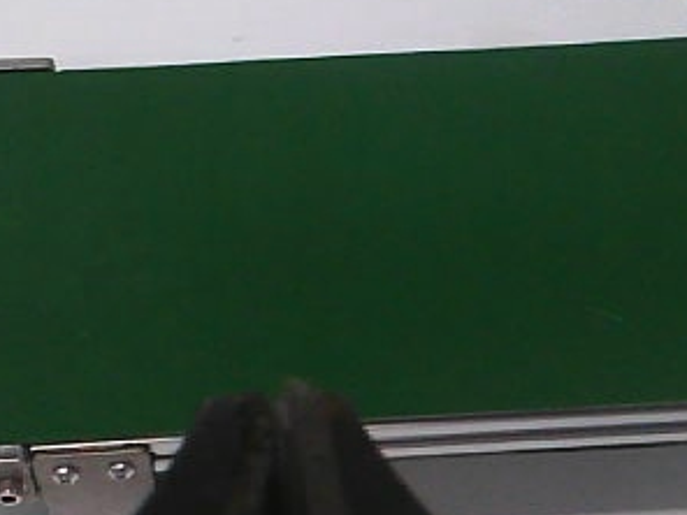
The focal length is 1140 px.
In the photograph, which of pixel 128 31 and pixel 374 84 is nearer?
pixel 374 84

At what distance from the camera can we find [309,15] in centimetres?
52.9

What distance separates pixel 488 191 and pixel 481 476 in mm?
97

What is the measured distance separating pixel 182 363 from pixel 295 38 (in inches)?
8.99

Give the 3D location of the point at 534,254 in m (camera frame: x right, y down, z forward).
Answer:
(0.060, -0.001, 0.364)

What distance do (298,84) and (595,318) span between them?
13.4cm

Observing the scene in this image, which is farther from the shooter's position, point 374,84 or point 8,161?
point 374,84

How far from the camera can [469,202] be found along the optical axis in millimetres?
376

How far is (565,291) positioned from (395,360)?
5.9 centimetres

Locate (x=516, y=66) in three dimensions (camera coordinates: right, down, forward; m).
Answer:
(0.062, -0.069, 0.415)

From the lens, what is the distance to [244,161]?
38.2 centimetres

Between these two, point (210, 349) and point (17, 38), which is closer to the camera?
point (210, 349)

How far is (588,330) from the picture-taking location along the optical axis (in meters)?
0.35

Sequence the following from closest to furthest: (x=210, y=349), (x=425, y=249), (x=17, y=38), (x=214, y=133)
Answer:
(x=210, y=349), (x=425, y=249), (x=214, y=133), (x=17, y=38)

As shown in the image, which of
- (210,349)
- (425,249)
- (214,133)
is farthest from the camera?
(214,133)

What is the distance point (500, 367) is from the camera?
33.9 cm

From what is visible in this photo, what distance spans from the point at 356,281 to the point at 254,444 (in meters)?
0.25

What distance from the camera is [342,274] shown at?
356 millimetres

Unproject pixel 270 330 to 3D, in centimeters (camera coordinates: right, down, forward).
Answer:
(-2.2, 2.2, 34.3)

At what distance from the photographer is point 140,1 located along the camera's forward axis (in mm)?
528

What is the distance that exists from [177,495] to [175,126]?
30.6cm

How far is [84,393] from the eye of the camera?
326mm

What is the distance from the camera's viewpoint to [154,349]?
0.34 m
